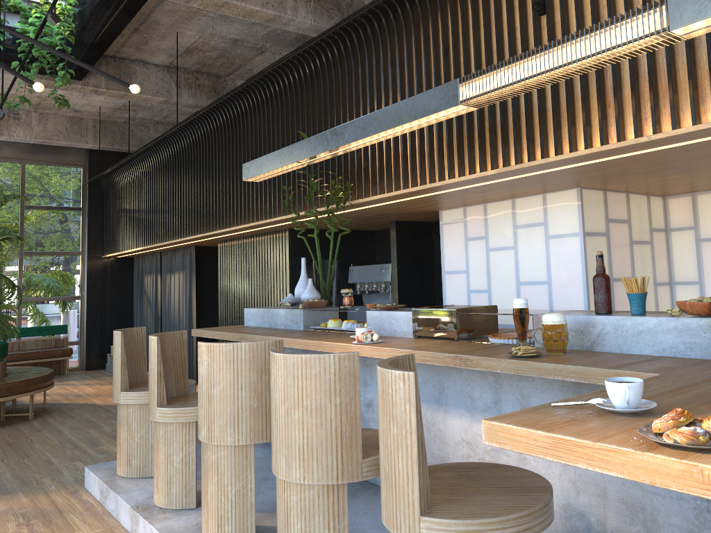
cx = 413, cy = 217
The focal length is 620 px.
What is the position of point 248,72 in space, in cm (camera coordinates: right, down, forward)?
(-239, -208, 886)

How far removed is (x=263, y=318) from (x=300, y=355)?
2.79 metres

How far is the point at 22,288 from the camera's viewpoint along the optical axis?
1073cm

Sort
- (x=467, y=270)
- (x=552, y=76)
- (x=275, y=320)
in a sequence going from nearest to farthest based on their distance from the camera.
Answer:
(x=552, y=76)
(x=275, y=320)
(x=467, y=270)

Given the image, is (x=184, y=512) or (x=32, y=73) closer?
(x=184, y=512)

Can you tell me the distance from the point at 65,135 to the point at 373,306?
903cm

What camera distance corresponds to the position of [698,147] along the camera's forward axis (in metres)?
3.30

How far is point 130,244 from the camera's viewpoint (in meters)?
10.1

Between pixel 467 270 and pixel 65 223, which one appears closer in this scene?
pixel 467 270

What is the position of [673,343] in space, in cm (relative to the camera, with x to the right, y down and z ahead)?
(99, 48, 236)

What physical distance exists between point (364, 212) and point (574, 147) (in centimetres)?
263

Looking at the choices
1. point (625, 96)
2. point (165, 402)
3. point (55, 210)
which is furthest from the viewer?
point (55, 210)

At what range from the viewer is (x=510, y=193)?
4.87m

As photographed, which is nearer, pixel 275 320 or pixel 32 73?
pixel 275 320

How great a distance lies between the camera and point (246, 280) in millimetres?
7840

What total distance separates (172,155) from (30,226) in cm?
419

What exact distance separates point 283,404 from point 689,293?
13.2 feet

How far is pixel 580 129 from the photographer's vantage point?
351 centimetres

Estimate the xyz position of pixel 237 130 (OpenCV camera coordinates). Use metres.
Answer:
(-2.03, -1.00, 7.05)

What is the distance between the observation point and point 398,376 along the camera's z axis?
1.83 metres

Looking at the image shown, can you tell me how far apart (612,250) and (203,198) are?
514 cm

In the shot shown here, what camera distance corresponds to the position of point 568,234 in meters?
4.71

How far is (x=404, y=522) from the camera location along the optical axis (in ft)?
5.86
